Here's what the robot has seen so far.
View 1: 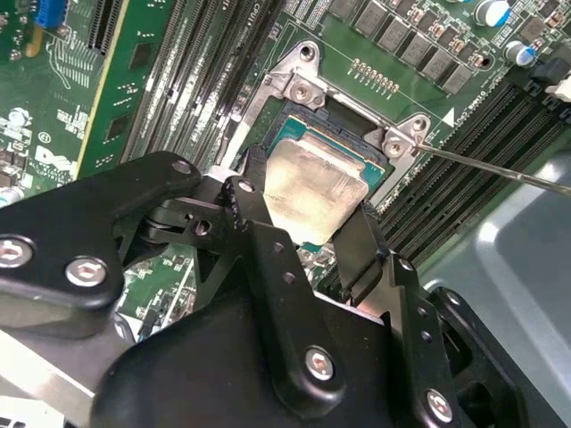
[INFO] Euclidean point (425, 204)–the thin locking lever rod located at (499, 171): 5.9 cm
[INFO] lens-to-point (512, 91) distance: 13.7 cm
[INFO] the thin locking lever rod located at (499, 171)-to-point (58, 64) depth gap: 2.7 cm
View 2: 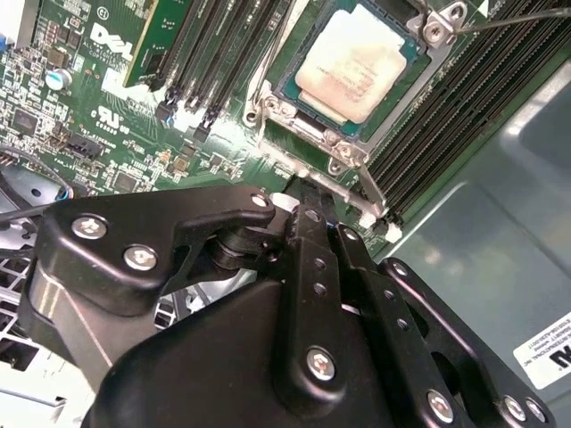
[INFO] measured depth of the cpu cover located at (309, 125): 18.6 cm
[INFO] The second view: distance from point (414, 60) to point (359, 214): 8.5 cm
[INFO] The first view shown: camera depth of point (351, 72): 13.7 cm
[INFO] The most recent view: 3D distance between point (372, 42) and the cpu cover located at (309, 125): 4.9 cm
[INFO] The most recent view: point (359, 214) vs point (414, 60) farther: Point (359, 214)
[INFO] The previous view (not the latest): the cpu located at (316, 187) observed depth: 14.3 cm
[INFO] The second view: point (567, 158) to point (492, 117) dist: 4.4 cm
